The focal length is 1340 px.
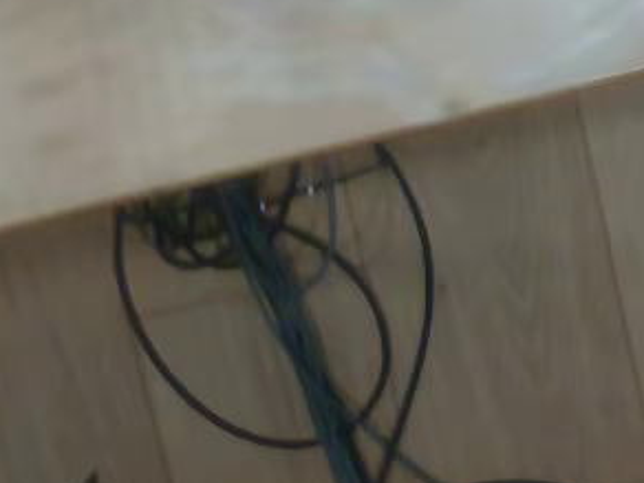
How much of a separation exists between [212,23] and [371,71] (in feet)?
0.128

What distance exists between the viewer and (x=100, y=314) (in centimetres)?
80.2

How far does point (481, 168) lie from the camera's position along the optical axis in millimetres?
772

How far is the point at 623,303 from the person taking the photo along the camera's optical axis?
0.778 metres

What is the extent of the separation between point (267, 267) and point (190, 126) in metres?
0.463

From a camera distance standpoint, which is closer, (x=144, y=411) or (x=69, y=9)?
(x=69, y=9)

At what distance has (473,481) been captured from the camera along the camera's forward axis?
0.809 m

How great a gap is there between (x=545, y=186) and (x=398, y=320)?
0.118 meters

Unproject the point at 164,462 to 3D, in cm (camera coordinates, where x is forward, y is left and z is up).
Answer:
(81.4, 9.1, -13.0)

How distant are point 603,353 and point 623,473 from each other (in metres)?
0.074

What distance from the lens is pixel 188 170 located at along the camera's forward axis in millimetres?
330

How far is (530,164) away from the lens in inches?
30.27

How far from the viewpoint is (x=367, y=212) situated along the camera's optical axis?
778 millimetres

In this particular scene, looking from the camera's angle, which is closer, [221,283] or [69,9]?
[69,9]

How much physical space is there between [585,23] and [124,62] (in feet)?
0.360

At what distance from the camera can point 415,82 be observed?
0.321 metres

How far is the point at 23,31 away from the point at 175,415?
1.651 feet

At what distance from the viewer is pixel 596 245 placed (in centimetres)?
77.3

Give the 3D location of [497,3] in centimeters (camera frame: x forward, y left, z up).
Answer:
(31.4, -4.1, 5.6)

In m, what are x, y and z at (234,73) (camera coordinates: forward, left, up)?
(0.325, 0.021, 0.040)

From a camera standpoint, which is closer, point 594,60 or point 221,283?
point 594,60
